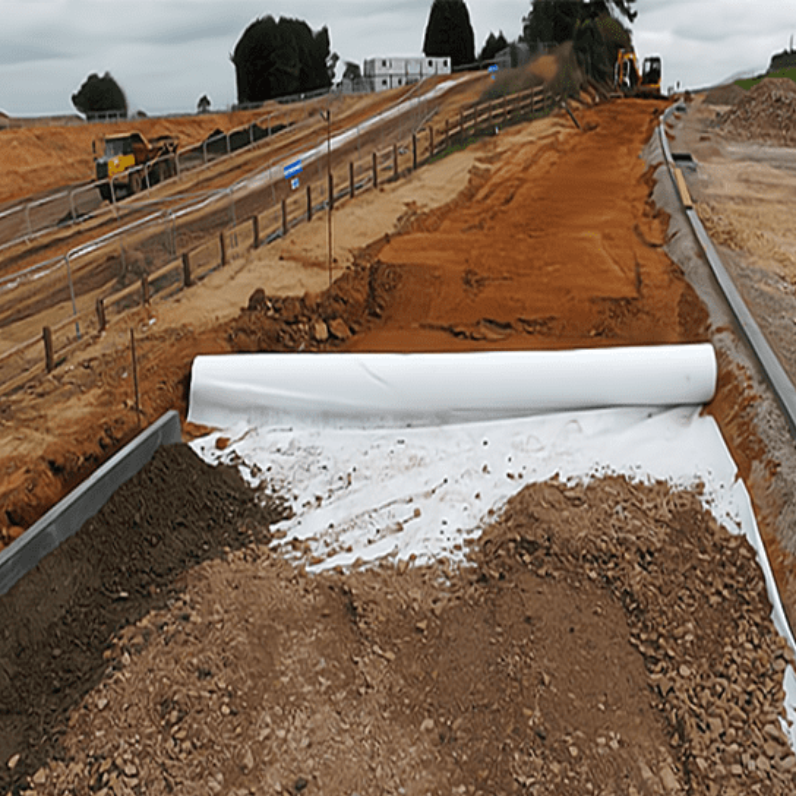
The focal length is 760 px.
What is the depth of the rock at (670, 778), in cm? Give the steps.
Opposite edges: (663, 766), (674, 792)
Physical size ≈ 18.1 cm
Apparent size = √((674 − 663)² + (792 − 766)²) = 28 px
Depth = focal length × physical size / apparent size = 760 × 18.1 / 28 = 491.3 cm
